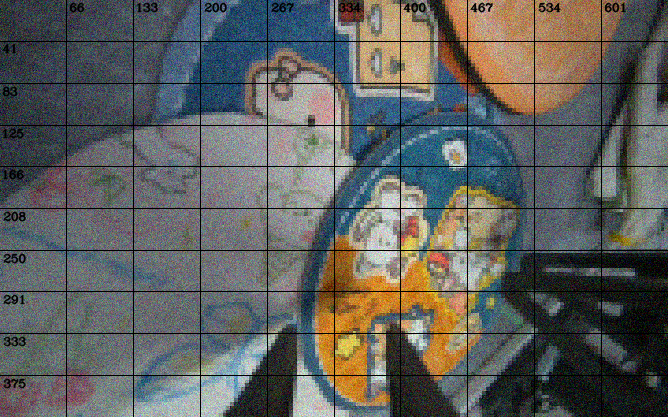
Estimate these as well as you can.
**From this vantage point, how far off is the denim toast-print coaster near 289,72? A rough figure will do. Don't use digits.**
eight centimetres

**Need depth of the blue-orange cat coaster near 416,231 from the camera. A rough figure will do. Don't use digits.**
twelve centimetres

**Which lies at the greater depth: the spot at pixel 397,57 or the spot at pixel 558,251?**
the spot at pixel 558,251

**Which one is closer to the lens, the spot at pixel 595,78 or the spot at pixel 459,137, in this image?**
the spot at pixel 459,137

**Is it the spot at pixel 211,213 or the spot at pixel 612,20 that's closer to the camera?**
the spot at pixel 211,213

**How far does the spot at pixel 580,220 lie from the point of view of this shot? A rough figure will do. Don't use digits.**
twenty-two centimetres

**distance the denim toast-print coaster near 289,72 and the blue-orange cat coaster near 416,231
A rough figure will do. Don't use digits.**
nine centimetres

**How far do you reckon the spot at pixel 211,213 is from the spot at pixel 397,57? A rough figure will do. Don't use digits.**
ten centimetres

